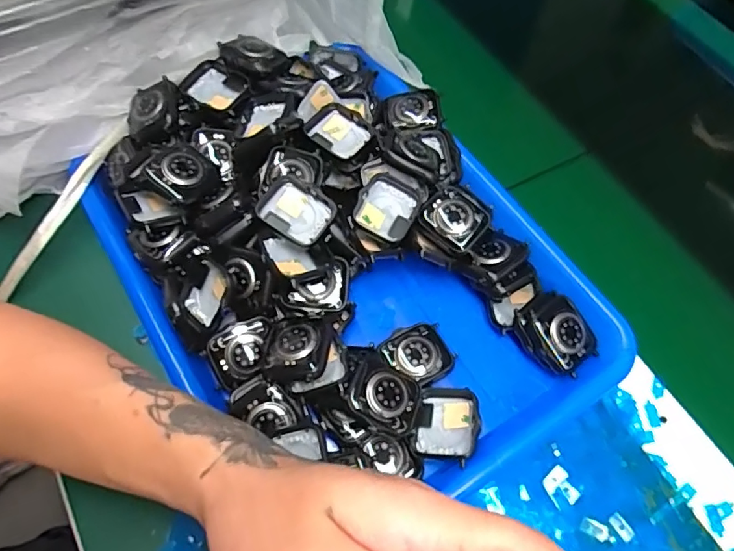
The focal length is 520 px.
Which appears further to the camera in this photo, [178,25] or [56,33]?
[178,25]

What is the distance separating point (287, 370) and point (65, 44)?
23.8cm

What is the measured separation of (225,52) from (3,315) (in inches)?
9.08

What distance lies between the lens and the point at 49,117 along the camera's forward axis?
0.33 m

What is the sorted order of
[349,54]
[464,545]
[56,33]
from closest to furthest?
1. [464,545]
2. [56,33]
3. [349,54]

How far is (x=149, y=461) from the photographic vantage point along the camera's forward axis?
8.56 inches

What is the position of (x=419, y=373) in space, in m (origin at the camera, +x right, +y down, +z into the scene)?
(0.032, 0.060, 0.318)

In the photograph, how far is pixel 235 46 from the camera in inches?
14.85

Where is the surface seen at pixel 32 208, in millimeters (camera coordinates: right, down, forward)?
(-245, -49, 381)

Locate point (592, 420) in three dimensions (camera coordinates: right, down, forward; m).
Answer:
(0.140, 0.090, 0.322)

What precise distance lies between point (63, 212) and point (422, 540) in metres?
0.31

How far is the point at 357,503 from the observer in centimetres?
16.6

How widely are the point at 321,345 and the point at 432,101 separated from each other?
20.4 cm

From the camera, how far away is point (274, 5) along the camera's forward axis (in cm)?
39.2

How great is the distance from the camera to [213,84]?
379 mm

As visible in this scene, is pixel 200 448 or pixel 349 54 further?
pixel 349 54

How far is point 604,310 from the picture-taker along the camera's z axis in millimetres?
327

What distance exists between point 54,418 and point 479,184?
0.29 meters

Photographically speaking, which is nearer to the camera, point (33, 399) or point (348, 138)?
point (33, 399)

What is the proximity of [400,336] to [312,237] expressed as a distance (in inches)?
3.28

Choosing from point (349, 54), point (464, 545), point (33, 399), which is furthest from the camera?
point (349, 54)

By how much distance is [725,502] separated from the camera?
0.994 feet

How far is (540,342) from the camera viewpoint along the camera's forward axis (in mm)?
318
